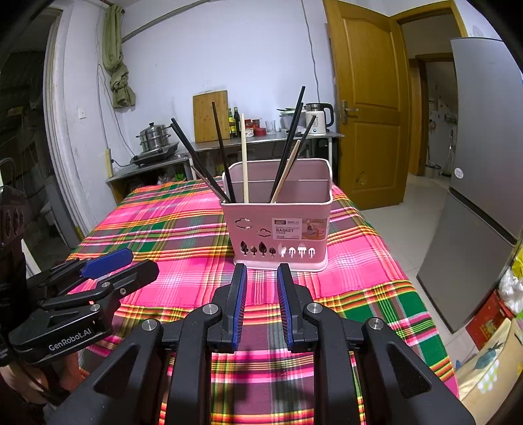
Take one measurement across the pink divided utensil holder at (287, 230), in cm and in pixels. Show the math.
Real span ≈ 13.5 cm
Opposite edges: (223, 211), (329, 215)
Span in pixels = √((329 − 223)² + (215 − 211)²) = 106 px
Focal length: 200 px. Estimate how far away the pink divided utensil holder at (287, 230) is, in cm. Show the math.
Distance from the camera = focal length × real span / span in pixels = 200 × 13.5 / 106 = 25.5 cm
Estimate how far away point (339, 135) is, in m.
1.261
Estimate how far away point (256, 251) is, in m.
0.293
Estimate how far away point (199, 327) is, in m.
0.066
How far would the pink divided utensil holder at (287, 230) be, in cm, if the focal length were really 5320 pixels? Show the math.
Distance from the camera = focal length × real span / span in pixels = 5320 × 13.5 / 106 = 677.5 cm
